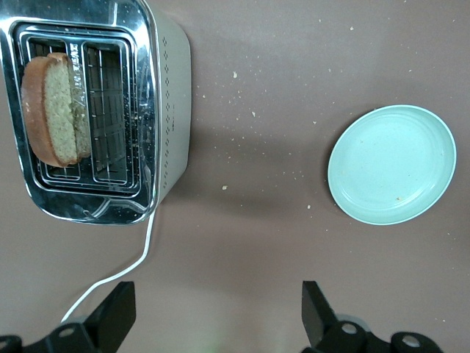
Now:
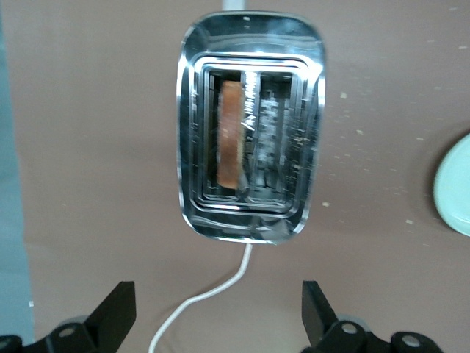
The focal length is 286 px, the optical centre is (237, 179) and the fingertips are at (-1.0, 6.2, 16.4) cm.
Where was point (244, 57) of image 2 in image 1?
[64, 26]
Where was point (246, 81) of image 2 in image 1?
[71, 53]
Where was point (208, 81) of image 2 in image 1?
[34, 51]
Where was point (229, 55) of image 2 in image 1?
[48, 23]
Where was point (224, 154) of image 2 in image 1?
[30, 130]
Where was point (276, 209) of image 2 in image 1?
[122, 190]
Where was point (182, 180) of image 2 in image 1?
[21, 158]
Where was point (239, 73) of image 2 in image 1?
[64, 44]
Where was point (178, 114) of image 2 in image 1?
[6, 87]
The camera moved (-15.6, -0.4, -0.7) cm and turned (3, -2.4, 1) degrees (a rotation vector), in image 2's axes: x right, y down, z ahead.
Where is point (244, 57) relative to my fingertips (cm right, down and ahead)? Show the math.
Same point in image 1: (64, 26)
Lens distortion: small
Without the rotation = (64, 26) rotated by (-3, 2.4, -1) degrees = (82, 51)
Disparity in x = 82 - 244 = -162 px
Pixels from centre = 82 - 237 = -155 px
Depth = (focal length · move right - pixels from centre · move ahead) / disparity = (286 · (-15.6) - (-155) · (-0.7)) / (-162) = (-4461.6 - 108.5) / (-162) = -4570.1 / (-162) = 28.2 cm
Right of the camera = (x - centre x) · depth / focal length = (244 - 237) · 28.2 / 286 = 0.7 cm
Down from the camera = (y - centre y) · depth / focal length = (57 - 179) · 28.2 / 286 = -12.0 cm
From the fingertips = (right, down, depth) - fingertips = (0.7, -12.0, 28.2) - (-1.0, 6.2, 16.4) = (1.7, -18.2, 11.8) cm
Would closing now pinch that exact spot? no
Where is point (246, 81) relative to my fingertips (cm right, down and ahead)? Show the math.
Same point in image 1: (71, 53)
Lens distortion: small
Without the rotation = (71, 53) rotated by (-3, 2.4, -1) degrees = (88, 76)
Disparity in x = 88 - 246 = -158 px
Pixels from centre = 88 - 237 = -149 px
Depth = (focal length · move right - pixels from centre · move ahead) / disparity = (286 · (-15.6) - (-149) · (-0.7)) / (-158) = (-4461.6 - 104.3) / (-158) = -4565.9 / (-158) = 28.9 cm
Right of the camera = (x - centre x) · depth / focal length = (246 - 237) · 28.9 / 286 = 0.9 cm
Down from the camera = (y - centre y) · depth / focal length = (81 - 179) · 28.9 / 286 = -9.9 cm
From the fingertips = (right, down, depth) - fingertips = (0.9, -9.9, 28.9) - (-1.0, 6.2, 16.4) = (1.9, -16.1, 12.5) cm
Would closing now pinch that exact spot? no
